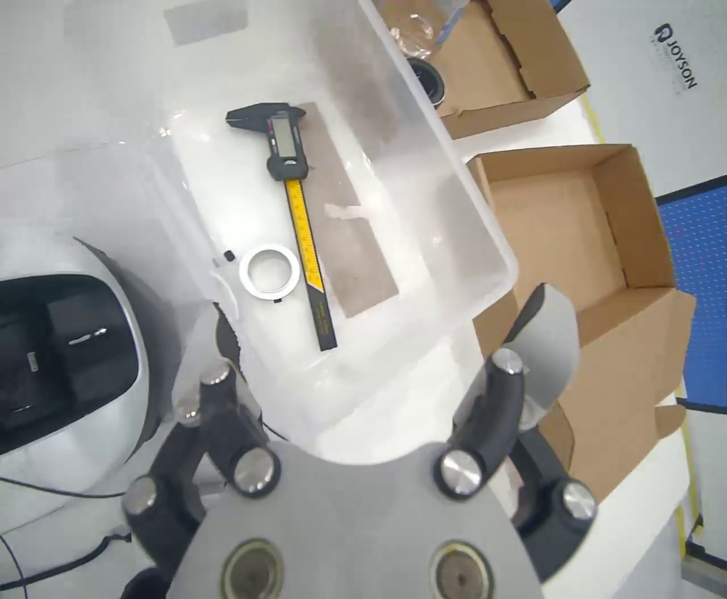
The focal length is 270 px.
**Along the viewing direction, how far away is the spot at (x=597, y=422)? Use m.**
About 0.296 m from the camera.

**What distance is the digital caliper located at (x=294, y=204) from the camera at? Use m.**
The depth is 0.247 m.

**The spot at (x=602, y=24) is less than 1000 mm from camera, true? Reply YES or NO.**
NO

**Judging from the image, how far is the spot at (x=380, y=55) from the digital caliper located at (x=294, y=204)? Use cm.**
13.7 cm or so.

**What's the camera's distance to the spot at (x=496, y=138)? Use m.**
Looks like 0.354 m.

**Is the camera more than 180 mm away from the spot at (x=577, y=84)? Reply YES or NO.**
YES

